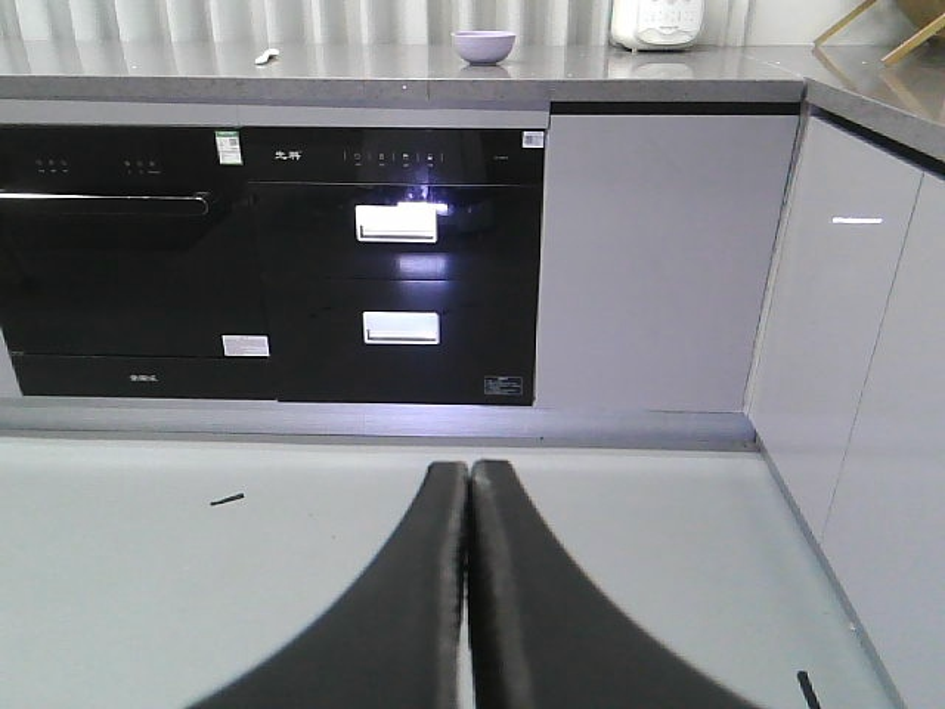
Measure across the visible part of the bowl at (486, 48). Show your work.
Actual size ≈ 11.3 cm
Edges: (455, 48), (511, 48)
Size in the image = 511 - 455 = 56 px
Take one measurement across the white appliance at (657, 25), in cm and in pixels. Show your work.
Actual size ≈ 20.6 cm
Edges: (612, 25), (702, 25)
Size in the image = 702 - 612 = 90 px
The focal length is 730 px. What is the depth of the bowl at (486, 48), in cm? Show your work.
Depth = focal length * actual size / size in the image = 730 * 11.3 / 56 = 147.3 cm
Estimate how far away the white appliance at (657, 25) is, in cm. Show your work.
Depth = focal length * actual size / size in the image = 730 * 20.6 / 90 = 167.1 cm
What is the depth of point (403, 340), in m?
1.61
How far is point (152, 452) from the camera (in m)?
1.70
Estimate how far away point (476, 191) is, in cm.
144.7
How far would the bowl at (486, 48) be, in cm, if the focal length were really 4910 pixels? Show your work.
Depth = focal length * actual size / size in the image = 4910 * 11.3 / 56 = 990.8 cm
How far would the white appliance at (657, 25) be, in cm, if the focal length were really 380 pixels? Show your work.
Depth = focal length * actual size / size in the image = 380 * 20.6 / 90 = 87.0 cm
